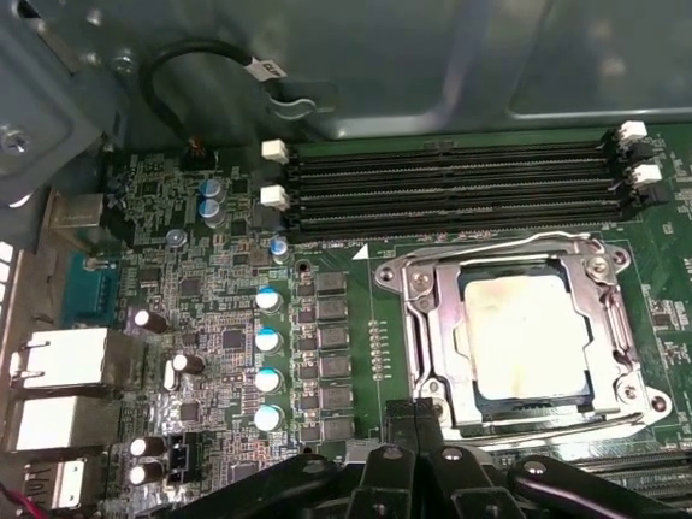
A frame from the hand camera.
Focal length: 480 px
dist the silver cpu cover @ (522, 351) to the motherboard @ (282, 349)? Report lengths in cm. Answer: about 8.6 cm
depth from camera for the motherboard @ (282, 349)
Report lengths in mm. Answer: about 174 mm
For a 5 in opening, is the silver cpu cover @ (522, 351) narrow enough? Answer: yes
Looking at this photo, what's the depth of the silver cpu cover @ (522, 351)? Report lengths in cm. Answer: about 16.9 cm
